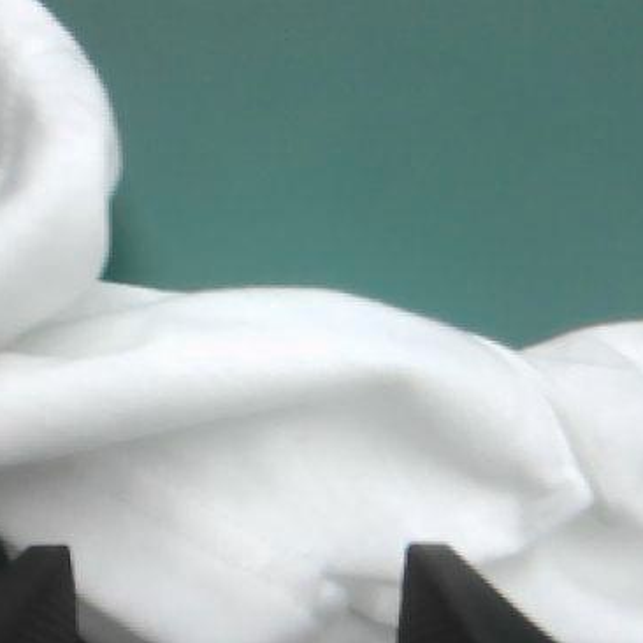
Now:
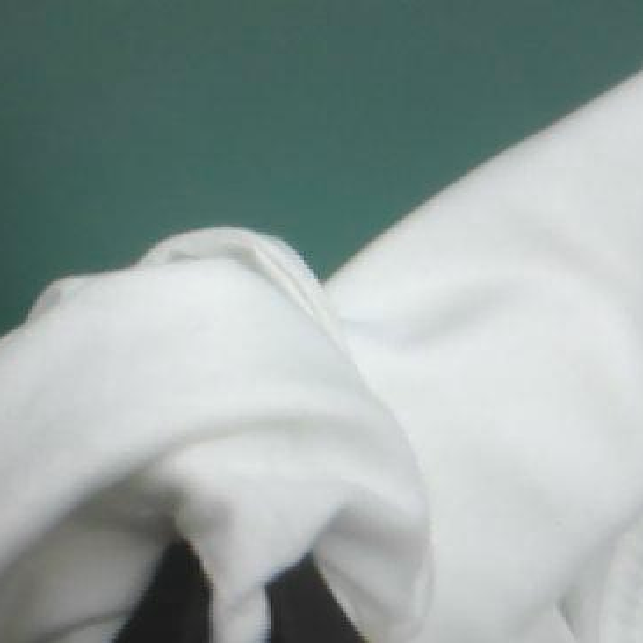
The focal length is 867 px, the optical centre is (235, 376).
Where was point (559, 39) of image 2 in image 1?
out of view
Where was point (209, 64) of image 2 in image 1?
out of view
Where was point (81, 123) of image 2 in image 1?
out of view
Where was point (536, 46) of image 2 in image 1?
out of view
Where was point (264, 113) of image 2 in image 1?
out of view
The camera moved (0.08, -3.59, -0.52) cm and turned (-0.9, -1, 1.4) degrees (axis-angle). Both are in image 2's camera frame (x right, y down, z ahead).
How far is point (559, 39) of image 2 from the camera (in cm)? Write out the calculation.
In image 1: out of view, so can't triangulate
Estimated depth: about 20.7 cm
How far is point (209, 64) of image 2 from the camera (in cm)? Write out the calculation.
In image 1: out of view, so can't triangulate
Estimated depth: about 19.9 cm
